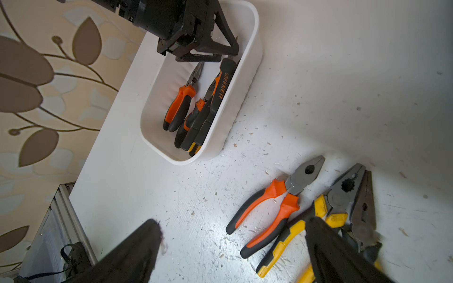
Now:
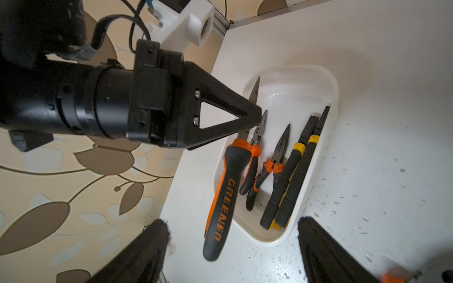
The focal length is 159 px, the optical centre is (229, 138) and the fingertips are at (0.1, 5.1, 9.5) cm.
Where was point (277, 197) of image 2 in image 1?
[199, 122]
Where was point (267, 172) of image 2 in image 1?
[198, 110]
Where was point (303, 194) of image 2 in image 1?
[219, 115]
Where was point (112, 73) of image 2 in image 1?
out of view
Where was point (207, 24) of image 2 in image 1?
out of view
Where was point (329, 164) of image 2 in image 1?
[251, 102]
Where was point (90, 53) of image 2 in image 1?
out of view
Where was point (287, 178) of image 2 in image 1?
[211, 106]
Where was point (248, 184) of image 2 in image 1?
[177, 122]
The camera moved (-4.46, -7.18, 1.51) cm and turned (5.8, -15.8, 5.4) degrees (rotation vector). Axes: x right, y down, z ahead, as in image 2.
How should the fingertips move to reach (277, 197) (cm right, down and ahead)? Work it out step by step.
Match in image 1: (199, 122)
Lens distortion: small, but non-square pixels can throw off triangulation
Depth: about 21.7 cm
Right of the camera: about 6.5 cm
Down from the camera: about 7.5 cm
From the fingertips = (right, down, depth) - fingertips = (6.5, 7.5, 21.7) - (0.1, 5.1, 9.5) = (6.4, 2.4, 12.2) cm
Would closing now pinch that exact spot? no
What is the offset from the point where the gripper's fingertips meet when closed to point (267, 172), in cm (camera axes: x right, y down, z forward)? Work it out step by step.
Match in image 1: (198, 110)
Lens distortion: small, but non-square pixels can throw off triangulation
Depth: about 28.2 cm
Right of the camera: about 6.7 cm
Down from the camera: about 5.6 cm
From the fingertips = (right, down, depth) - fingertips = (6.7, 5.6, 28.2) - (0.1, 5.1, 9.5) = (6.6, 0.5, 18.7) cm
Would closing now pinch that exact spot? no
